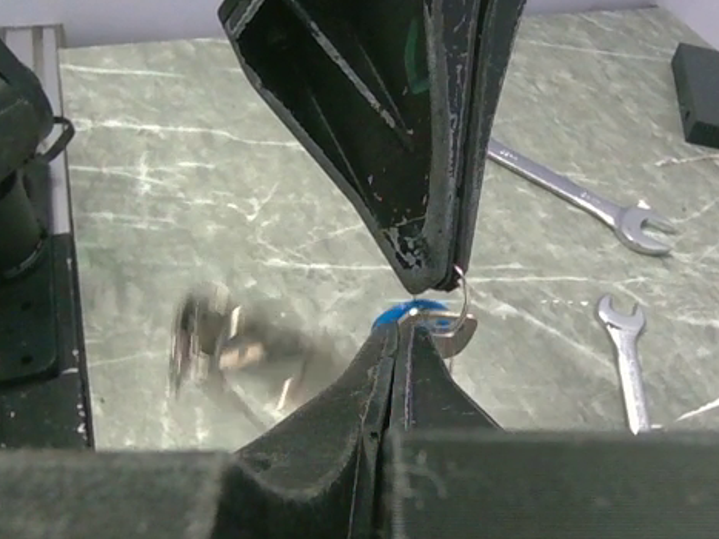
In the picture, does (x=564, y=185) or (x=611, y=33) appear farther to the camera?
(x=611, y=33)

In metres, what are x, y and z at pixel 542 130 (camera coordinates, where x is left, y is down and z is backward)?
(-0.171, -0.130, -0.604)

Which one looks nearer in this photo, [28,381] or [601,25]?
[28,381]

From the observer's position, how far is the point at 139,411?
0.388 metres

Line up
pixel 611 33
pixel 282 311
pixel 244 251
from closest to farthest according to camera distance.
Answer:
pixel 282 311
pixel 244 251
pixel 611 33

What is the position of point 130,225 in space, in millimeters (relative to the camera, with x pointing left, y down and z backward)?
(159, -31, -486)

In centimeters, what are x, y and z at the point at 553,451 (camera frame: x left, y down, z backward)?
(-1.0, 0.9, -3.3)

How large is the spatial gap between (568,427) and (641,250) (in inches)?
6.70

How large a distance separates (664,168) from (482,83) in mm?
496

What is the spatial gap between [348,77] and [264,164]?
38.9 cm

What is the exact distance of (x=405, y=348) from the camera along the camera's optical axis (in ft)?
0.408

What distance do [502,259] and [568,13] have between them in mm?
442

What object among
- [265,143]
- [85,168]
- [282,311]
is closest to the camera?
[282,311]

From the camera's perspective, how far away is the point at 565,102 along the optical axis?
641 mm

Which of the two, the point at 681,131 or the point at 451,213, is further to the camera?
the point at 681,131

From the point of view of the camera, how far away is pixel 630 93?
2.179ft

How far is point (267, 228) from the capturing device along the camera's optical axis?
1.617ft

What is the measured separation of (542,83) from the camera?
0.659 metres

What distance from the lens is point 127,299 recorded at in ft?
1.448

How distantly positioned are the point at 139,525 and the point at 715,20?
896mm

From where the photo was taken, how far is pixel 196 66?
630mm

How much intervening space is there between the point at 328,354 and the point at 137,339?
11.6cm

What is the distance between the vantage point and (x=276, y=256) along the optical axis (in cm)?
47.4
